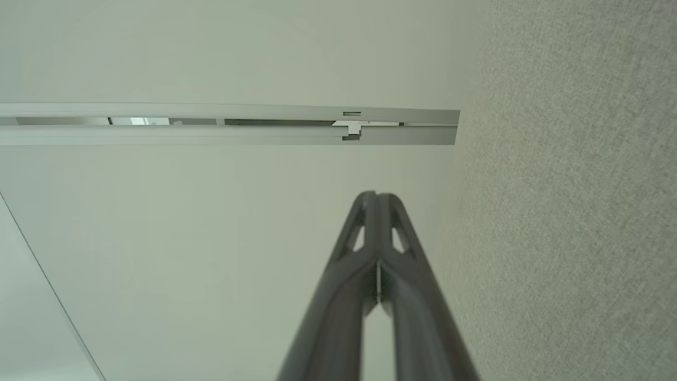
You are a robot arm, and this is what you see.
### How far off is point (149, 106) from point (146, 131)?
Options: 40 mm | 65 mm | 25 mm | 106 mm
40 mm

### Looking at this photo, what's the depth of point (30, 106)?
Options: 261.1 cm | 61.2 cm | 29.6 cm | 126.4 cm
61.2 cm

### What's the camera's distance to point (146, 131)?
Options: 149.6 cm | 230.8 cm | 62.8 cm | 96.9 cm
62.8 cm

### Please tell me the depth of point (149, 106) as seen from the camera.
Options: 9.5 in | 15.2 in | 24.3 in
24.3 in

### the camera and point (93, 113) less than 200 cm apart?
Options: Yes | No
Yes

